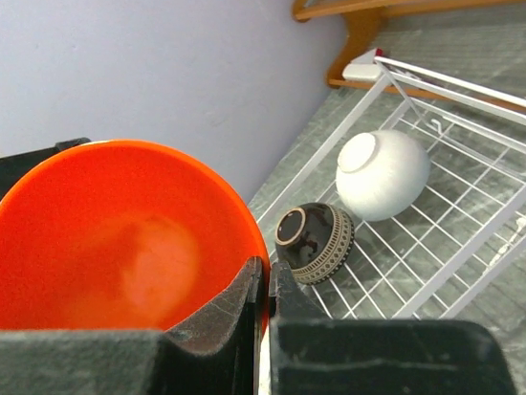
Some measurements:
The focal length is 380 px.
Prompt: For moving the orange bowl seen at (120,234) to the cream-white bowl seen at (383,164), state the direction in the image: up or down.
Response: Up.

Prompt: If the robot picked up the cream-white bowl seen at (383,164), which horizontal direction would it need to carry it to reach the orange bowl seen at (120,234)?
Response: Left.

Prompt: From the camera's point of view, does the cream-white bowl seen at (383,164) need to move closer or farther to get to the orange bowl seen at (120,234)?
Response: Closer.

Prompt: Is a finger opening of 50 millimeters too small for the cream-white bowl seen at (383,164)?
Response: Yep.

